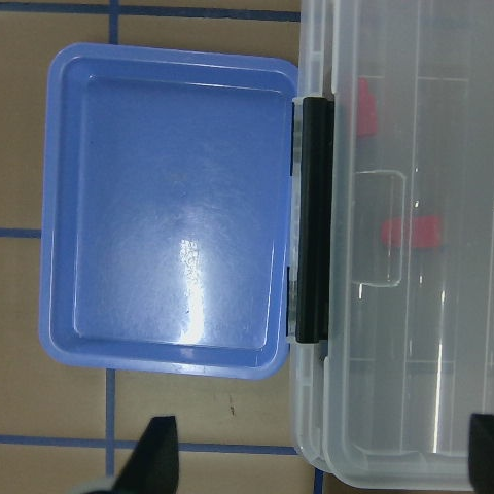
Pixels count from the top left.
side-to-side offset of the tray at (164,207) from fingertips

Should be 15 cm to the left.

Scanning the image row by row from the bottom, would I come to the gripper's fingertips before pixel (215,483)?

Nope.

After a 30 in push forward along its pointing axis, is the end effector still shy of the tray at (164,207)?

nope

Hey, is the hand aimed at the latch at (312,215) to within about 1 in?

nope

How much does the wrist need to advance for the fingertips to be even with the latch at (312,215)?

19 cm ahead.

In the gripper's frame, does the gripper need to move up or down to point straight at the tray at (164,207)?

Move the gripper up.

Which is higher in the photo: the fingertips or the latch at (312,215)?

The latch at (312,215) is higher in the photo.

